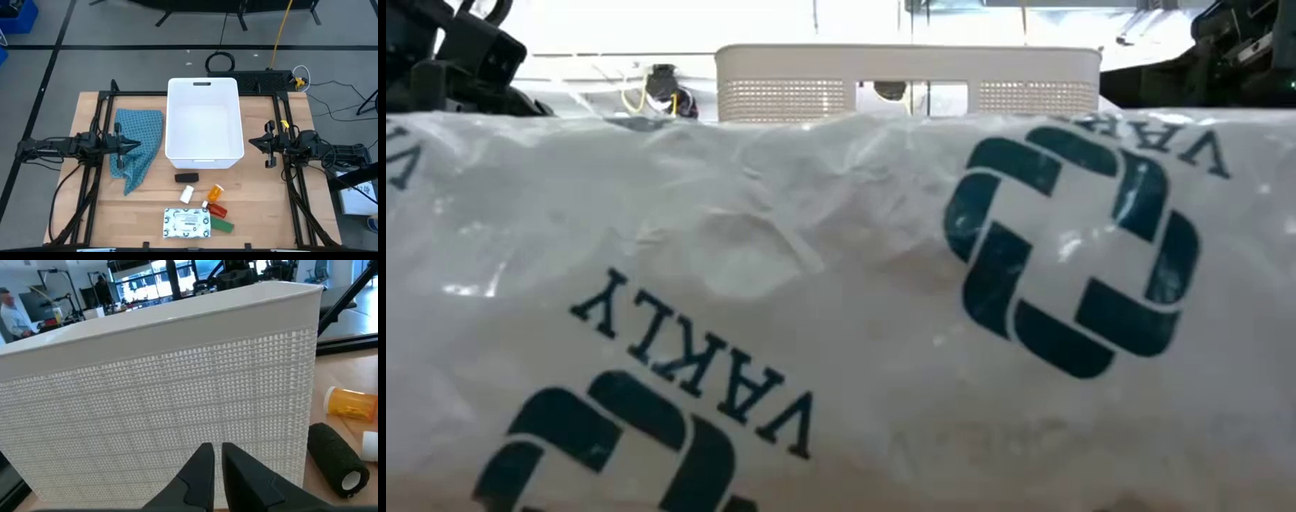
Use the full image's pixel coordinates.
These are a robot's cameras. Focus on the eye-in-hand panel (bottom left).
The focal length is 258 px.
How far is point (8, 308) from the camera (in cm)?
364.9
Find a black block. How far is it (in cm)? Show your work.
Location: (339, 458)
Edges: (319, 470), (350, 446)
Size in the image = sqrt((350 - 319)^2 + (470 - 446)^2) = 39 px
Physical size ≈ 4.5 cm
Distance from the camera = focal length * physical size / size in the image = 258 * 4.5 / 39 = 29.8 cm
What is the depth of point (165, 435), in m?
0.238
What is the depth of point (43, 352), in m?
0.207
